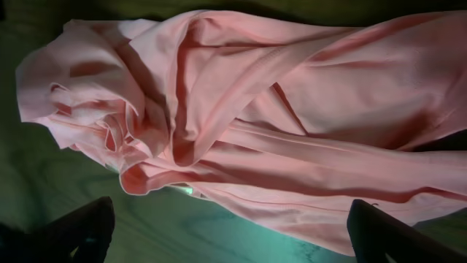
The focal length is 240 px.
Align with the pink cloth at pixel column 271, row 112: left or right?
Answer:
The pink cloth at pixel column 271, row 112? right.
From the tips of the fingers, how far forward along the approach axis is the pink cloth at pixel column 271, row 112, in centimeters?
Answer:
Around 11.6 centimeters to go.
